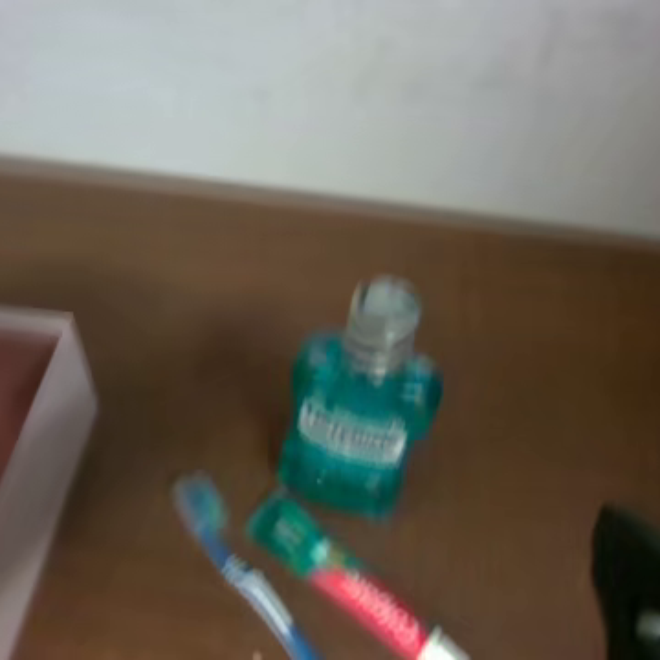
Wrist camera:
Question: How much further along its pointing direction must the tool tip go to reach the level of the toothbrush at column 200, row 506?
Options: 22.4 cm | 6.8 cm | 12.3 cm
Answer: 22.4 cm

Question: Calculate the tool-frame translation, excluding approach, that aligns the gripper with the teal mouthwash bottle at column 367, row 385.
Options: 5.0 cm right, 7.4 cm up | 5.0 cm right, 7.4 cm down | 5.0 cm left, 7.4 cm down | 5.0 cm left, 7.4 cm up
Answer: 5.0 cm right, 7.4 cm down

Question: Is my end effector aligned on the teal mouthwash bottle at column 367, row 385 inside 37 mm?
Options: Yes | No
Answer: No

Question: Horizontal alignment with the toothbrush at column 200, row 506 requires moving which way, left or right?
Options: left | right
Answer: left

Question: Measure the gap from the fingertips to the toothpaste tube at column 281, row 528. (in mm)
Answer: 11 mm

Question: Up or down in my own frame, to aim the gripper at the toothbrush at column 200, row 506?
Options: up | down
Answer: down

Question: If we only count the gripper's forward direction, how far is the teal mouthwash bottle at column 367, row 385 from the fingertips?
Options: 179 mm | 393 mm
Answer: 179 mm

